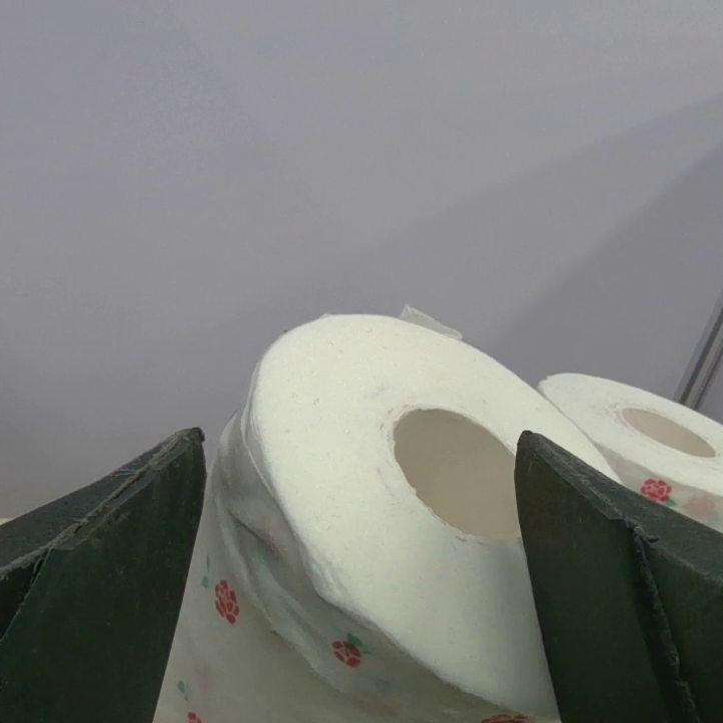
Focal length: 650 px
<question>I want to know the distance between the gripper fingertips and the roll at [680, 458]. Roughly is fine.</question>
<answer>154 mm</answer>
